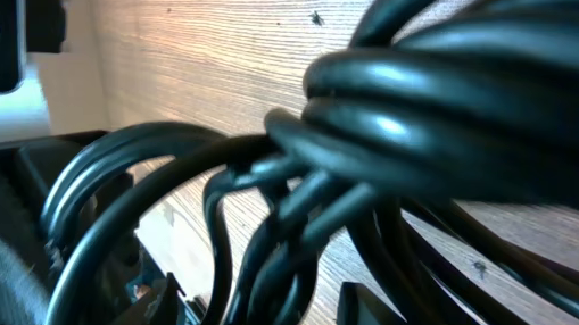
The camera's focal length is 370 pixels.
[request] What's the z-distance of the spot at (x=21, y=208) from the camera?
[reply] The depth is 9.3 centimeters.
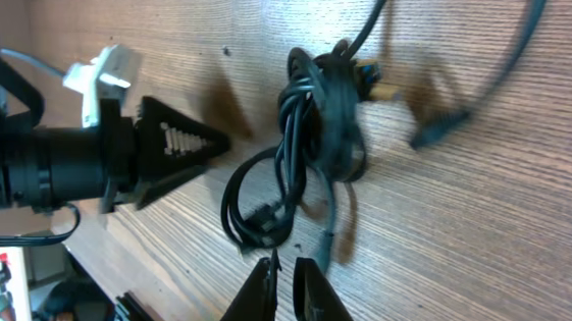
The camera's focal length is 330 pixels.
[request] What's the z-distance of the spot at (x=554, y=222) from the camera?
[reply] The depth is 16.5 centimeters.
